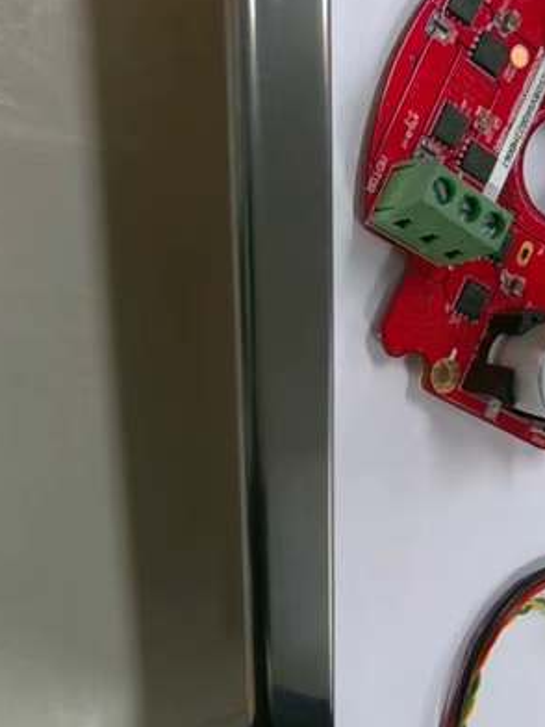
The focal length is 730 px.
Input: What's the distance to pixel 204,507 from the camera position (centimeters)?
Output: 11.5 centimeters
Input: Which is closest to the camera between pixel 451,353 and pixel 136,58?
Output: pixel 136,58
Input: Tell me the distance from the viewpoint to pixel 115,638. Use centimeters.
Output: 11.0 centimeters
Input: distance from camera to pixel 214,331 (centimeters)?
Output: 11.1 centimeters
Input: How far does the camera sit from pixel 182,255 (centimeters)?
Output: 10.7 centimeters
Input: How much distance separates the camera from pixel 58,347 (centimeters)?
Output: 10.0 centimeters
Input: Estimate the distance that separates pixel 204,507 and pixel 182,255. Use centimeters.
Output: 3.9 centimeters
